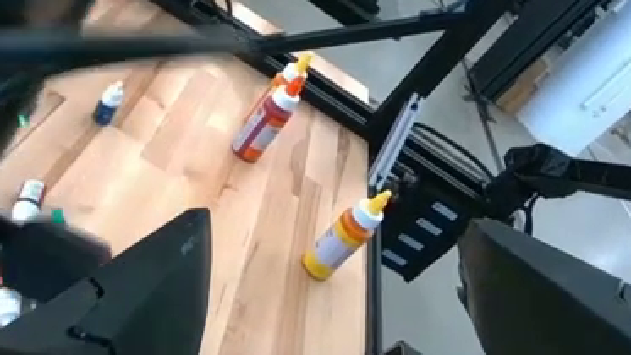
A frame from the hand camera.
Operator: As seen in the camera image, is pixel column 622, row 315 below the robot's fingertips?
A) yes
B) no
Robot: A
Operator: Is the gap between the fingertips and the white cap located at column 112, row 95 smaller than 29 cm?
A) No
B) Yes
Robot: A
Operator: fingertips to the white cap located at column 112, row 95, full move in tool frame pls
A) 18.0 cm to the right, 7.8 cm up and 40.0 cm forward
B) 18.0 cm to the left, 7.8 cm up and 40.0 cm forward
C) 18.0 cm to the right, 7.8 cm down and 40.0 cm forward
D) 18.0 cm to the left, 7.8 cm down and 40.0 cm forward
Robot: D
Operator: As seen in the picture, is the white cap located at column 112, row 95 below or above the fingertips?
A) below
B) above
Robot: B
